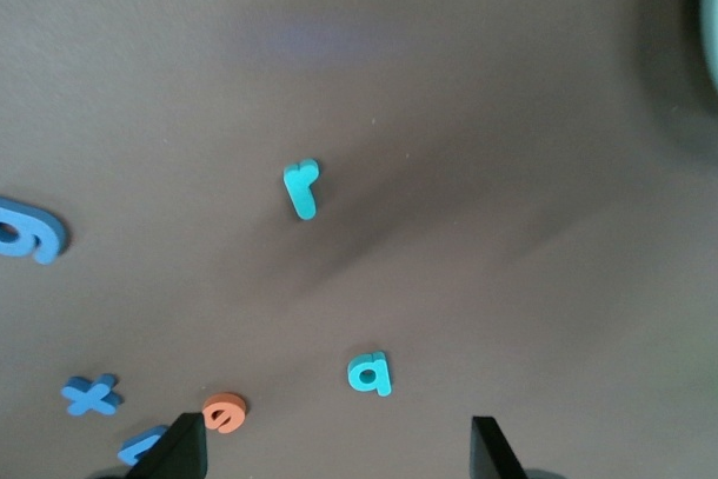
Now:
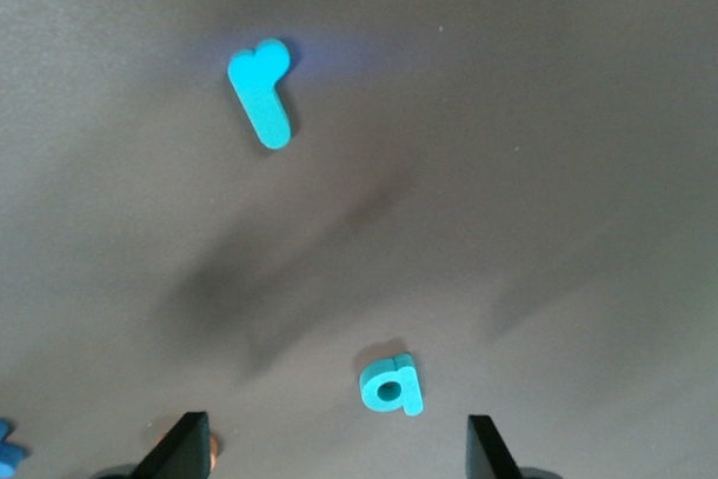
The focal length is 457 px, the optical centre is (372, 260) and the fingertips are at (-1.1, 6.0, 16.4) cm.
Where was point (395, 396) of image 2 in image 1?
[371, 380]
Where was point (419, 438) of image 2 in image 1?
[388, 413]
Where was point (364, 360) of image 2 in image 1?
[351, 354]
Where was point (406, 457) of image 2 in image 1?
[378, 428]
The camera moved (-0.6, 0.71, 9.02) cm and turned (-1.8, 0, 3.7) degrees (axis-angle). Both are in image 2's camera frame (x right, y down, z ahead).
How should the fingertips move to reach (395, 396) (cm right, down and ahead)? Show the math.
Match in image 1: (371, 380)
Lens distortion: small
Corrected for the turn = (371, 380) rotated by (1.8, 0, -3.7) degrees = (378, 365)
Parallax in y = 365 - 396 = -31 px
Pixels from centre = 365 - 260 = 105 px
Depth = (focal length · move down - pixels from centre · move ahead) / parallax = (457 · 0.71 - 105 · 9.02) / (-31) = (324.47 - 947.1) / (-31) = -622.63 / (-31) = 20.1 cm
Right of the camera = (x - centre x) · depth / focal length = (395 - 372) · 20.1 / 457 = 1.0 cm
Down from the camera = (y - centre y) · depth / focal length = (396 - 260) · 20.1 / 457 = 6.0 cm
Offset = (right, down, depth) - fingertips = (1.0, 6.0, 20.1) - (-1.1, 6.0, 16.4) = (2.1, 0.0, 3.7) cm
Would closing now pinch that exact spot? no
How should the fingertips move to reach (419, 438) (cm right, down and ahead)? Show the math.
Match in image 1: (388, 413)
Lens distortion: small
Corrected for the turn = (388, 413) rotated by (1.8, 0, -3.7) degrees = (397, 396)
Parallax in y = 396 - 438 = -42 px
Pixels from centre = 396 - 260 = 136 px
Depth = (focal length · move down - pixels from centre · move ahead) / parallax = (457 · 0.71 - 136 · 9.02) / (-42) = (324.47 - 1226.72) / (-42) = -902.25 / (-42) = 21.5 cm
Right of the camera = (x - centre x) · depth / focal length = (419 - 372) · 21.5 / 457 = 2.2 cm
Down from the camera = (y - centre y) · depth / focal length = (438 - 260) · 21.5 / 457 = 8.4 cm
Offset = (right, down, depth) - fingertips = (2.2, 8.4, 21.5) - (-1.1, 6.0, 16.4) = (3.3, 2.4, 5.1) cm
Would closing now pinch that exact spot? no
